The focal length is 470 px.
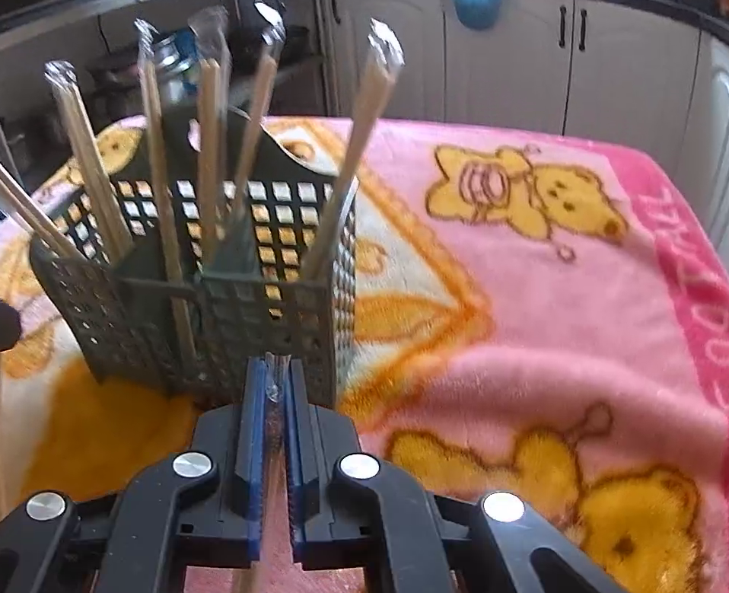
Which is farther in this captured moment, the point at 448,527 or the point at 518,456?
the point at 518,456

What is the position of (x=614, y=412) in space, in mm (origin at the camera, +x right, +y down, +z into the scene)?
(156, 72, 251)

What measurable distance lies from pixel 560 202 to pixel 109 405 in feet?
1.432

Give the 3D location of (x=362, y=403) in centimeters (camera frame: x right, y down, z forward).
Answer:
(0.0, 6.4, 27.5)

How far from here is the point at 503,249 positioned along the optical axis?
38.3 cm

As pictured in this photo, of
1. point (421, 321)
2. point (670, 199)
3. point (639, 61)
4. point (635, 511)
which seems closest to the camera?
point (635, 511)

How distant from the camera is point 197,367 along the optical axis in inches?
10.07

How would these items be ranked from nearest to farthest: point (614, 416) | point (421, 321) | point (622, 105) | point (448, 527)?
1. point (448, 527)
2. point (614, 416)
3. point (421, 321)
4. point (622, 105)

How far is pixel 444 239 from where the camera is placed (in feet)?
1.295

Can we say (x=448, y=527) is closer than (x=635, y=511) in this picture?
Yes

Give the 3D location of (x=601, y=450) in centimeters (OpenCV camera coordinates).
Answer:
(14.5, 9.2, 24.3)

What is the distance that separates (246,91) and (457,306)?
1082mm

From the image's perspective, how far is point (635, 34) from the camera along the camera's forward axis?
1.029 metres

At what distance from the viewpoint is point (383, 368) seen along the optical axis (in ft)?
0.957

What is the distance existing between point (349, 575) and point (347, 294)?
146 millimetres

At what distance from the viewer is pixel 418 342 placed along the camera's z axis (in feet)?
1.021

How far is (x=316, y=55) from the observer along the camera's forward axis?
1.438 meters

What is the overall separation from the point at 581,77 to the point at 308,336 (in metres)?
1.375

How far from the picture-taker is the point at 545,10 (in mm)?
1108

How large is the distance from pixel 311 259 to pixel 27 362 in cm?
24.2

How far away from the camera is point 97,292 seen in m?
0.222

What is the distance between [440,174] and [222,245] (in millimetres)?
317

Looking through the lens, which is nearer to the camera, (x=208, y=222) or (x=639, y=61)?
(x=208, y=222)
